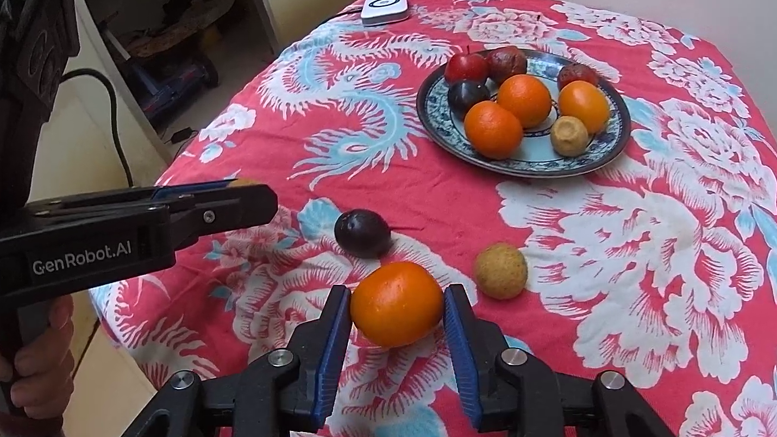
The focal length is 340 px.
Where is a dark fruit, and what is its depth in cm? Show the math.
Pixel: (364, 233)
Opposite edges: (334, 233), (390, 233)
Size in pixels = 390 - 334 = 56 px
True size ≈ 2.7 cm
Distance = focal length · true size / size in pixels = 340 · 2.7 / 56 = 16.4 cm
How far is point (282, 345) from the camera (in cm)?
14.1
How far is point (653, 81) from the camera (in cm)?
22.8
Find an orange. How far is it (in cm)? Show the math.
Pixel: (397, 305)
Opposite edges: (360, 330), (434, 278)
Size in pixels = √((434 - 360)² + (330 - 278)²) = 90 px
True size ≈ 3.2 cm
Distance = focal length · true size / size in pixels = 340 · 3.2 / 90 = 12.1 cm
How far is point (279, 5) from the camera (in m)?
1.265
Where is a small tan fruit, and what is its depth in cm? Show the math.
Pixel: (500, 268)
Opposite edges: (500, 243), (500, 299)
Size in pixels = 299 - 243 = 56 px
True size ≈ 2.3 cm
Distance = focal length · true size / size in pixels = 340 · 2.3 / 56 = 14.0 cm
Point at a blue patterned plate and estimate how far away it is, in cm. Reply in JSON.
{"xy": [533, 160], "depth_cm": 18.3}
